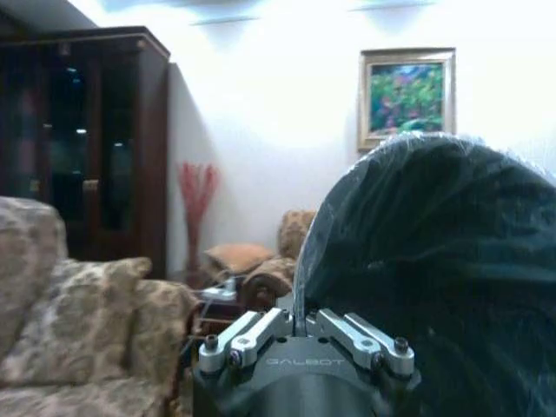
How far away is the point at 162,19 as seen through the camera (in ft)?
9.26

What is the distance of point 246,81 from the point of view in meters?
2.68

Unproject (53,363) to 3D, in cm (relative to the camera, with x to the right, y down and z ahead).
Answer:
(-84.9, 42.4, 103.9)

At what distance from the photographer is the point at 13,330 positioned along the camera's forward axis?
1150mm

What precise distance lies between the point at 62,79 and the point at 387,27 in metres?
2.92

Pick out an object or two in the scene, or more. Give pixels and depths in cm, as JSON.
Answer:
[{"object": "dark cabinet", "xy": [88, 148], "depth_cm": 244.6}]

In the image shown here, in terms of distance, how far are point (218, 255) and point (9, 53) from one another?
244.5 cm

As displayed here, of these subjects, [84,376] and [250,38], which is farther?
[250,38]

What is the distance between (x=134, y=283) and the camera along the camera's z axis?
120.6 centimetres

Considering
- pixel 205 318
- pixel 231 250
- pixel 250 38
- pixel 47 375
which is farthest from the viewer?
pixel 250 38

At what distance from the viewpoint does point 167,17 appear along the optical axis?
281.5 cm

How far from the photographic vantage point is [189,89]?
2770 mm

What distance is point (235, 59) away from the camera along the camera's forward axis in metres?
2.70

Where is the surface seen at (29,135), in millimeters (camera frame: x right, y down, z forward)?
(-2299, -519, 2543)

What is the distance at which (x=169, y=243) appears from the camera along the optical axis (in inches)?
109.58

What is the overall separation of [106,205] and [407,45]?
9.244ft

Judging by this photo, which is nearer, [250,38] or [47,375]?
[47,375]

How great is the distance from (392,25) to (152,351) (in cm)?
260.3
